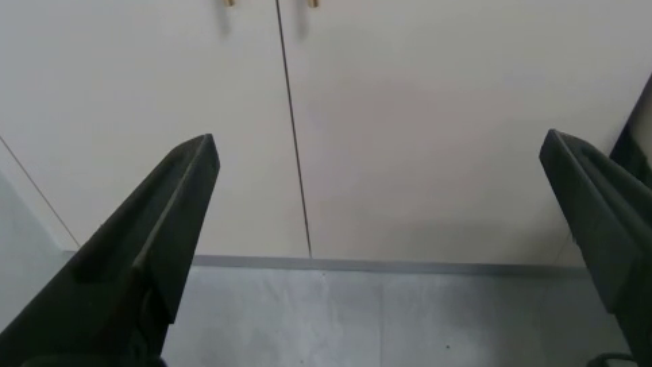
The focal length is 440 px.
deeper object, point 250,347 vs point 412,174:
Point 250,347.
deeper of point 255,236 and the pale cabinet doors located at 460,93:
Point 255,236.
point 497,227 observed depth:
67 cm.
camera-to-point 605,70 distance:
46 cm.
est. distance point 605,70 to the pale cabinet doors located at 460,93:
16 cm.
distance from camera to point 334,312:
81 cm.
